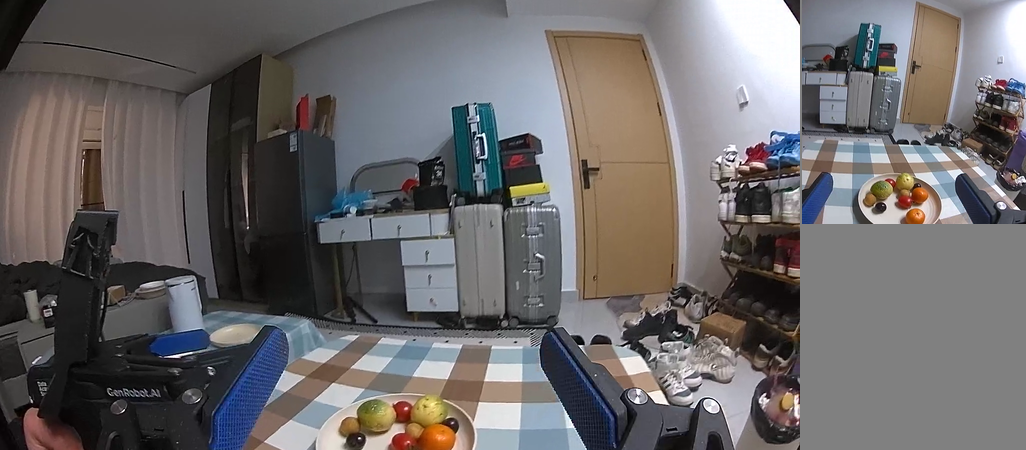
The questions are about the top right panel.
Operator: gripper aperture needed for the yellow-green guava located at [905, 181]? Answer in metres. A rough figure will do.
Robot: 0.05 metres
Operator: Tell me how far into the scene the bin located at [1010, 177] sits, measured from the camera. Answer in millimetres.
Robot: 676 millimetres
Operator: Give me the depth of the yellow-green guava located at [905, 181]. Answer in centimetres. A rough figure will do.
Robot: 36 centimetres
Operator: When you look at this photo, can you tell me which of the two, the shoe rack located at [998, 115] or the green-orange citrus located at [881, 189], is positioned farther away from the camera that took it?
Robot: The shoe rack
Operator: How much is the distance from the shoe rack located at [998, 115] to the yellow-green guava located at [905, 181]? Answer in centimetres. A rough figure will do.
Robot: 170 centimetres
